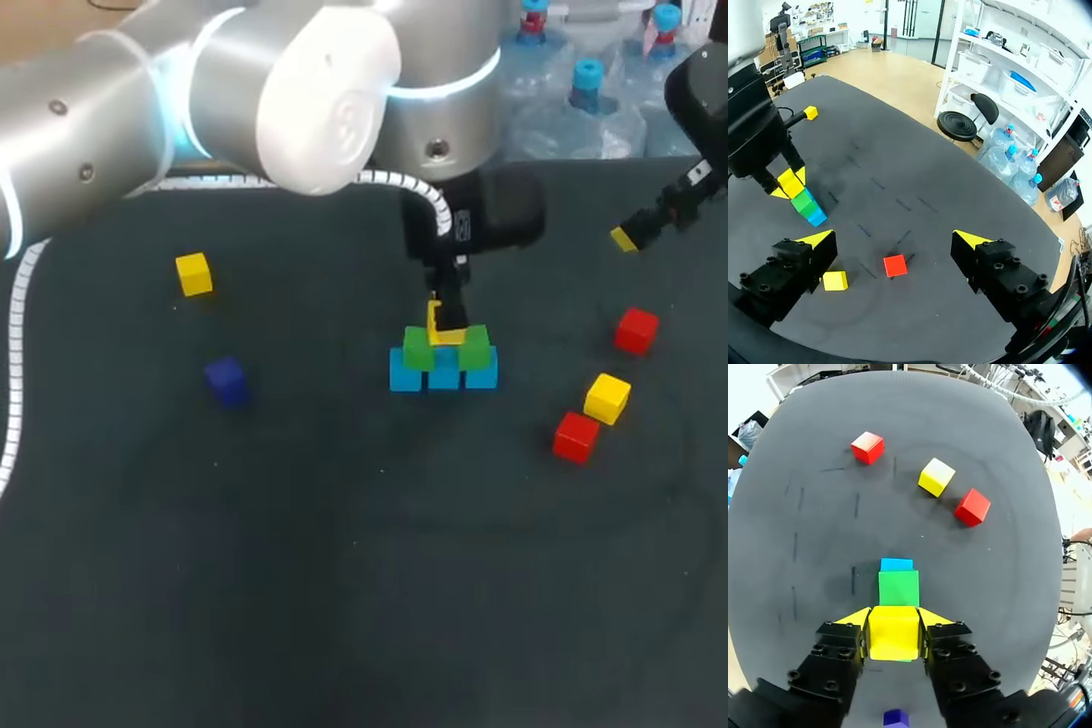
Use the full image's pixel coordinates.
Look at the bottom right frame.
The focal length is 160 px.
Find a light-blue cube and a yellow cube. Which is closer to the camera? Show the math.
Light-blue cube: pixel (896, 564), depth ≈ 15.1 cm
Yellow cube: pixel (892, 631), depth ≈ 8.7 cm
Depths: 8.7 < 15.1
Answer: yellow cube
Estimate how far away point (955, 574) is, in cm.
17.9
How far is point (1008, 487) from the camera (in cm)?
19.3
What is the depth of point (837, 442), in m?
0.20
